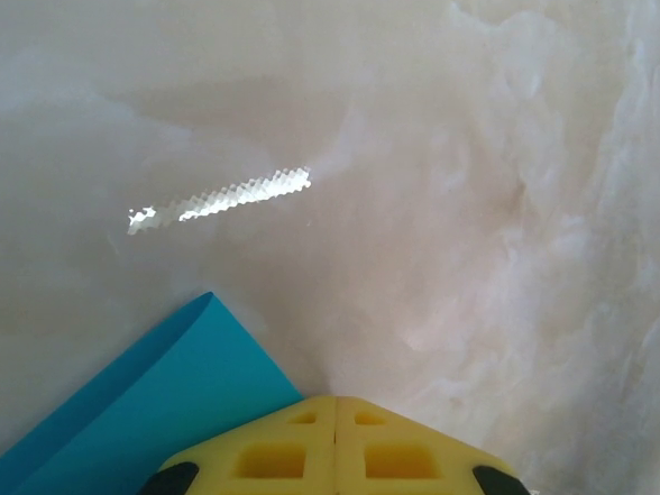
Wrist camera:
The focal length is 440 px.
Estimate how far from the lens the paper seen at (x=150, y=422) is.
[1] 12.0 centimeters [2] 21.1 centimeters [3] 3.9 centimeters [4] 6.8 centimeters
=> [4]
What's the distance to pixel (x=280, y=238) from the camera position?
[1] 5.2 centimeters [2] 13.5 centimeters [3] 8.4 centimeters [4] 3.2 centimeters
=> [3]
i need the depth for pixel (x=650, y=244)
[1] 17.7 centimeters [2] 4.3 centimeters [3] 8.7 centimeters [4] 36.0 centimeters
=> [1]
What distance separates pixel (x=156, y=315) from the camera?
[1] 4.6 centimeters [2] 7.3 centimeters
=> [2]
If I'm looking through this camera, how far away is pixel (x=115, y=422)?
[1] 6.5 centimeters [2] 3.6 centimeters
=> [1]
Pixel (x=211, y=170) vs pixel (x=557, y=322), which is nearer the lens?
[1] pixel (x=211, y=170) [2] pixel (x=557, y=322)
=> [1]
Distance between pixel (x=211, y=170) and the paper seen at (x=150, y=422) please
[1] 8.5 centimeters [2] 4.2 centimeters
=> [2]
